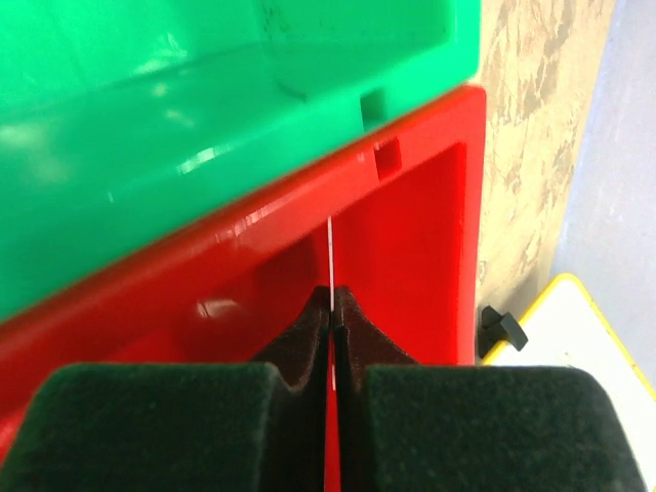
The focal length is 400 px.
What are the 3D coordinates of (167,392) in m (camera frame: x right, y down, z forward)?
(-0.014, 0.012, 0.033)

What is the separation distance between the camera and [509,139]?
0.268 m

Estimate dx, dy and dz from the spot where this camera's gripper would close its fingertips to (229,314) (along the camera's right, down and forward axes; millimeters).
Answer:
(-40, 9, 9)

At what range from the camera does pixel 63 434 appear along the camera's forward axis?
0.101 feet

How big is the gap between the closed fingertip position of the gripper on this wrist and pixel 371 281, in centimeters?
2.7

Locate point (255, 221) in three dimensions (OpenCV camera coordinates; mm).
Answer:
(-16, -6, 83)

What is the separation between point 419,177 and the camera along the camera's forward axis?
13.0 cm

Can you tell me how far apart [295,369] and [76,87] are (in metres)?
0.095

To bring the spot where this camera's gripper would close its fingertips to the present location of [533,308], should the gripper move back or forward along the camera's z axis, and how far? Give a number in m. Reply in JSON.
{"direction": "forward", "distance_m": 0.186}

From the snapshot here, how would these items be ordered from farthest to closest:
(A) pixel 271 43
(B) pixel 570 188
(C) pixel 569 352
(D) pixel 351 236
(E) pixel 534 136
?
(B) pixel 570 188 → (C) pixel 569 352 → (E) pixel 534 136 → (D) pixel 351 236 → (A) pixel 271 43

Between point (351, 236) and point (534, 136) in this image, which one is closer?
point (351, 236)

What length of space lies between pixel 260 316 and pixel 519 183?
0.750ft

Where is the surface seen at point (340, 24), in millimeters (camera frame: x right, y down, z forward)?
(2, -66, 116)

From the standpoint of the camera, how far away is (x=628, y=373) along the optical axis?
1.186 feet

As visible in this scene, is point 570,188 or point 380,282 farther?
point 570,188

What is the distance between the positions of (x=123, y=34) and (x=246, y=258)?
0.248 ft

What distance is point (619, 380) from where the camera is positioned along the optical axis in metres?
0.357

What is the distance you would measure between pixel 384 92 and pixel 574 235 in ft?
1.226

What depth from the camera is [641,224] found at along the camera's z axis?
348 millimetres

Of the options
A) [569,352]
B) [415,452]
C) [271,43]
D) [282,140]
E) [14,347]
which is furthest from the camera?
[569,352]

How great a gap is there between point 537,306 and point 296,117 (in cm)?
31.7

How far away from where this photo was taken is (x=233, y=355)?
0.548ft

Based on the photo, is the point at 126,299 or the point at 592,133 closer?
the point at 126,299

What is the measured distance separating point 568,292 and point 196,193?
14.23 inches

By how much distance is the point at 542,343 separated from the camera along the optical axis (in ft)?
1.094

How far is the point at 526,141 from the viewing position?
0.284 m

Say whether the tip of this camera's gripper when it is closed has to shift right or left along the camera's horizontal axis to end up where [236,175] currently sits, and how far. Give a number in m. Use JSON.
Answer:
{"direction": "left", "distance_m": 0.019}
